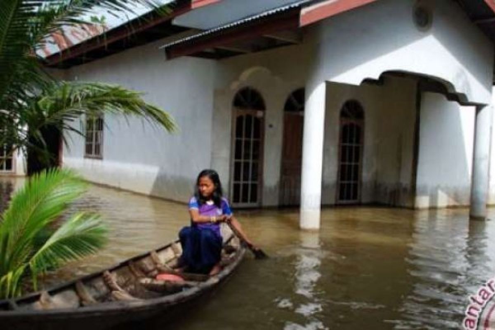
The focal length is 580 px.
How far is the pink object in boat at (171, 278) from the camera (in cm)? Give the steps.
Endpoints: (155, 276), (184, 279)
True span ≈ 28.5 cm
Span in the image = √((184 − 155)² + (279 − 276)²) = 29 px
Distance = focal length × true span ÷ span in the image = 580 × 28.5 ÷ 29 = 570.0 cm
